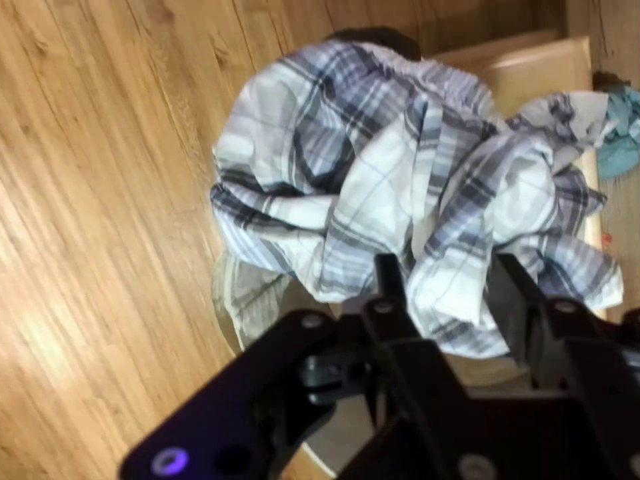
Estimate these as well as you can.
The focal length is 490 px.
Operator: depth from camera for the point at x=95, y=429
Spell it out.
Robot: One hundred ninety centimetres.
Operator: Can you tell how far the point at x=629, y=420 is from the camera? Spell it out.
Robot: Eight centimetres.
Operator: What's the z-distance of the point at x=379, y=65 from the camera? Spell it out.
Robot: Thirty-seven centimetres.
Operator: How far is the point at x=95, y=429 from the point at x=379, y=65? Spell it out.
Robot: One hundred ninety-five centimetres.
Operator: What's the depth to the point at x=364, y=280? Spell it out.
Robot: Thirty-eight centimetres.
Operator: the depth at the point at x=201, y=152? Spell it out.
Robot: One hundred thirty-eight centimetres.
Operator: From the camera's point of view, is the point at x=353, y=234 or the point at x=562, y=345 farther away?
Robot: The point at x=353, y=234.
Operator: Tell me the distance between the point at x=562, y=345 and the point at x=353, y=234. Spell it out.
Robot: Twenty-six centimetres.
